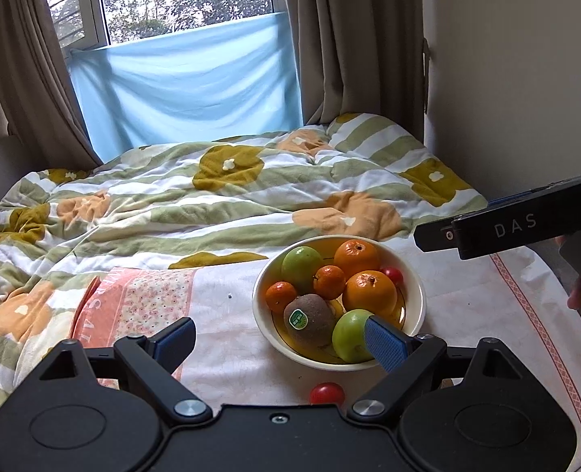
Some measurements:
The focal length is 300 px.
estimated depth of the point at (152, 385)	6.6 centimetres
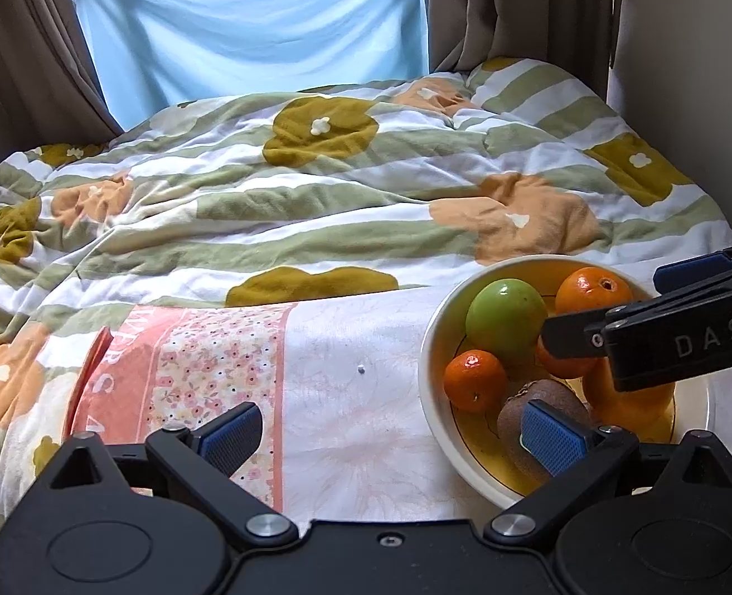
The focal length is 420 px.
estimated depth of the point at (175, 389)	28.8 centimetres
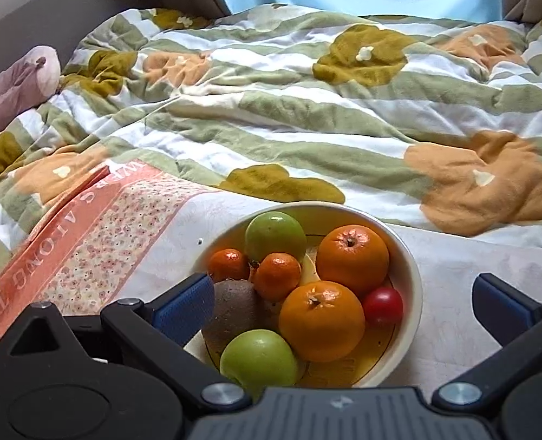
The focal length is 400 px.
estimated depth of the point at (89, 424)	5.1 centimetres
